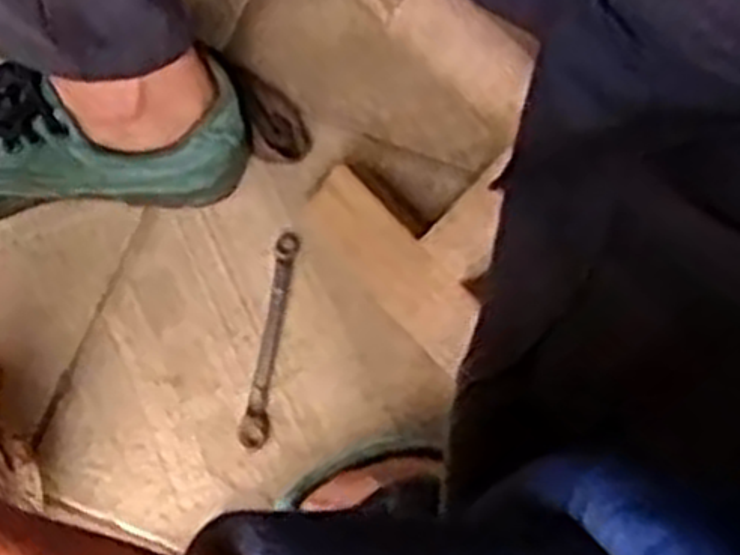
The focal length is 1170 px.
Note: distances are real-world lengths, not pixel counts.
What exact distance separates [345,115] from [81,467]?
11.46 inches

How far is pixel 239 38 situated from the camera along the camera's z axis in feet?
2.62

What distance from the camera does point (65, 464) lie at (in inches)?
26.28

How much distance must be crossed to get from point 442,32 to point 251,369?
255 mm

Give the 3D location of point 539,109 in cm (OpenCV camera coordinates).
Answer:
(6.4, -6.6, 47.4)

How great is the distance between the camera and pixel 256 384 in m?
0.71

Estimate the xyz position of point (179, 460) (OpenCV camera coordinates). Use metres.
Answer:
(-0.110, 0.106, 0.675)

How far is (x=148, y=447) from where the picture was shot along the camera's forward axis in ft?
2.22

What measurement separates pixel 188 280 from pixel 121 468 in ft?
0.43

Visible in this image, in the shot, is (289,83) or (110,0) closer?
(110,0)

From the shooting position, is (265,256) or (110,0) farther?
(265,256)

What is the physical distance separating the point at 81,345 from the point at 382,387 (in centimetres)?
18.5

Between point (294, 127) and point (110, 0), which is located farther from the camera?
point (294, 127)

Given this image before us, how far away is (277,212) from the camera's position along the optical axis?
75.9 centimetres

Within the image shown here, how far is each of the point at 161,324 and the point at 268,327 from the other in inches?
2.59

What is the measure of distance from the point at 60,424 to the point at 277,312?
14.9 centimetres

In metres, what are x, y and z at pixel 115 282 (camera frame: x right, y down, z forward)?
(-0.161, 0.003, 0.727)

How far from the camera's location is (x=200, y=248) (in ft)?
2.44

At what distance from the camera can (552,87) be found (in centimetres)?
47.2

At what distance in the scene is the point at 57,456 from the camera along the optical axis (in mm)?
670

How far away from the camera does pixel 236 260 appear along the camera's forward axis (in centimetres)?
74.6
